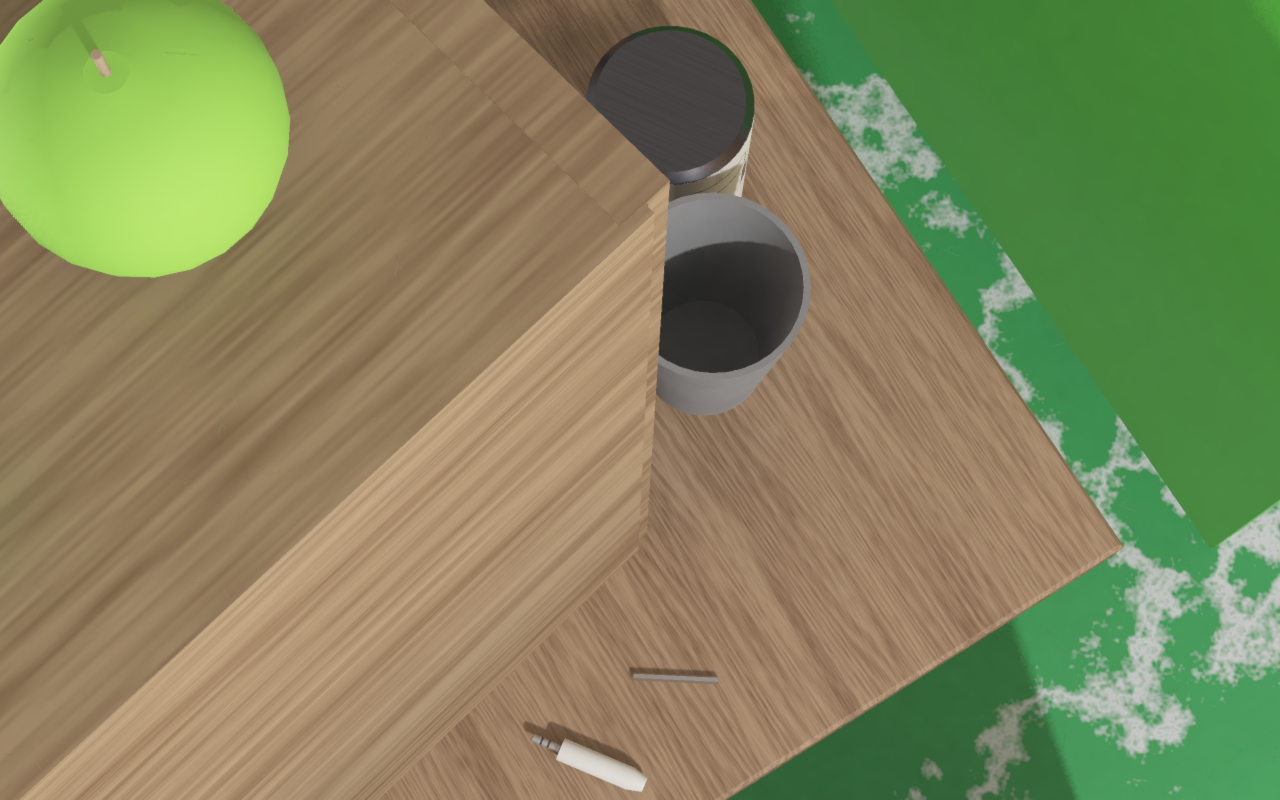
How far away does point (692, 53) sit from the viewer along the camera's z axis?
98.3cm

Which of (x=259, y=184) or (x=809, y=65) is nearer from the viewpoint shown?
(x=259, y=184)

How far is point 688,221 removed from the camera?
0.981 metres

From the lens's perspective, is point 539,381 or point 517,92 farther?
point 539,381

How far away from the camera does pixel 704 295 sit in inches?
41.73

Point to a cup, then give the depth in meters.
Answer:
[726, 300], 1.060 meters

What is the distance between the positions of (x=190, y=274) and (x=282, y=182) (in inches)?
1.33

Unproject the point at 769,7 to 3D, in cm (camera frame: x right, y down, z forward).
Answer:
(10.7, -32.5, 186.0)

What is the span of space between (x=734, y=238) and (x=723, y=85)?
0.068m

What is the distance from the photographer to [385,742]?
90.2 centimetres

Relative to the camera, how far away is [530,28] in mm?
1103

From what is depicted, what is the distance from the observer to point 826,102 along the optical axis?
1839 mm

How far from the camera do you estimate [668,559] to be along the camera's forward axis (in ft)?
3.407

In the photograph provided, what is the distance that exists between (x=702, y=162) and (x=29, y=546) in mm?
471

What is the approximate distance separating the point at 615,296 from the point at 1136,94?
878mm

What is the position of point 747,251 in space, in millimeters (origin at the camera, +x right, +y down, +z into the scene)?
(48, -66, 1002)

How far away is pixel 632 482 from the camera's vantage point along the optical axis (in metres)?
0.880

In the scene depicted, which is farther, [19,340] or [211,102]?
[19,340]
